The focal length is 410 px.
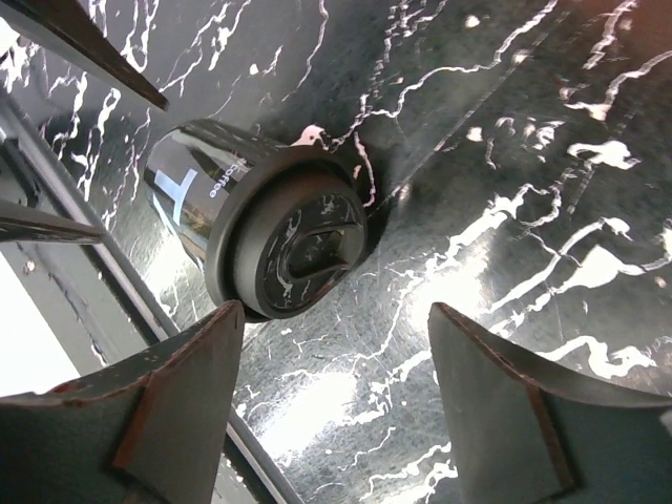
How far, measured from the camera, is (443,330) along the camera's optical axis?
12.9 centimetres

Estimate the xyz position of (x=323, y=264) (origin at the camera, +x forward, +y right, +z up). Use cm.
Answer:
(19.6, -0.8, -0.4)

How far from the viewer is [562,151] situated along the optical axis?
175mm

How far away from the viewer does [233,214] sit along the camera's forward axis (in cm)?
16.0

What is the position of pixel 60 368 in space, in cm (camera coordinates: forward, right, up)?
(43.4, -29.8, -11.9)

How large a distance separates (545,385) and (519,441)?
0.012 meters

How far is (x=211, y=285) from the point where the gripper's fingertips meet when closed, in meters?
0.056

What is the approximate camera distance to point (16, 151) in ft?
1.298

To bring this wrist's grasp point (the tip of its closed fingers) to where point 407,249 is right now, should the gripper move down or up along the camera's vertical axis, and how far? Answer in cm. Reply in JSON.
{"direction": "up", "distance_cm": 2.3}

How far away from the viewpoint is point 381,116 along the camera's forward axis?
211 millimetres

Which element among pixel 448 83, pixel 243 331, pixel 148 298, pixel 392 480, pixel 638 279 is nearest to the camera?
pixel 243 331

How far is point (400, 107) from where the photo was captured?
0.206 meters

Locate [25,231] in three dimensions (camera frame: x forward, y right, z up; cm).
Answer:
(15.4, -11.9, 0.9)

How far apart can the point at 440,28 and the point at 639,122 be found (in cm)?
9.4

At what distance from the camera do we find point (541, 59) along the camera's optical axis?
172 millimetres

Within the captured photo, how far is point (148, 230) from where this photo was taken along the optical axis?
12.67 inches

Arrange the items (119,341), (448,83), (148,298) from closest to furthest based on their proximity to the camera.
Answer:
(448,83), (148,298), (119,341)

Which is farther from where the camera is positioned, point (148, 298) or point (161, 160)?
point (148, 298)

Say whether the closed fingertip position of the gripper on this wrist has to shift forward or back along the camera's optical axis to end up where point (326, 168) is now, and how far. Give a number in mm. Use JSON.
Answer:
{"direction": "forward", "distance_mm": 32}

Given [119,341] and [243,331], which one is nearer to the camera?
[243,331]

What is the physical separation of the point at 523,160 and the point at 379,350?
0.128m

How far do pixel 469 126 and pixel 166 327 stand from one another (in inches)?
10.99

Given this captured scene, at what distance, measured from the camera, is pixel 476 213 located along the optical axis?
0.198 m

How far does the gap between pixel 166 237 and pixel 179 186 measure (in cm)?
13.9

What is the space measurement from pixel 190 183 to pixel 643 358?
0.698 ft

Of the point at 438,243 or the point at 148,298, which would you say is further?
the point at 148,298

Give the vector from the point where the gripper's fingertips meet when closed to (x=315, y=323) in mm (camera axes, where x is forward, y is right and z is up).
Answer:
(111, -14, -23)
